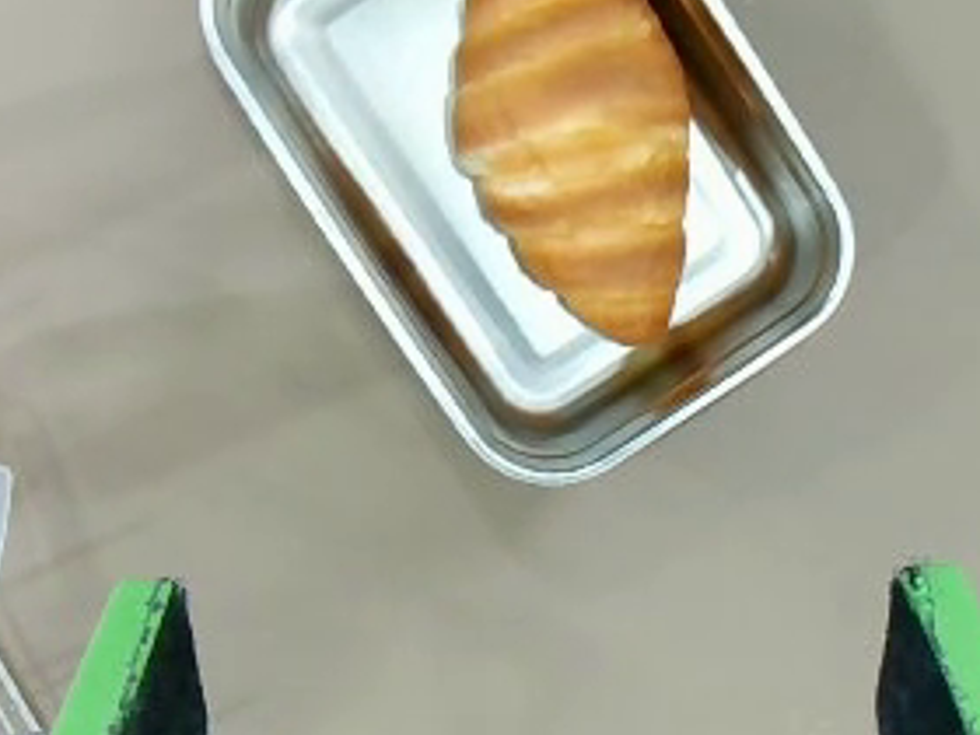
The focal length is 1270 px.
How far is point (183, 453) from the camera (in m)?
0.405
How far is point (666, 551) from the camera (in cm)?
41.2
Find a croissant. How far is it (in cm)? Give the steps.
Location: (565, 64)
Edge pixels: (453, 106), (687, 106)
Apparent size = 687 − 453 = 234 px
Physical size ≈ 6.8 cm
Distance = focal length × physical size ÷ apparent size = 1270 × 6.8 ÷ 234 = 36.9 cm
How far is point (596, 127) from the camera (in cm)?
35.8
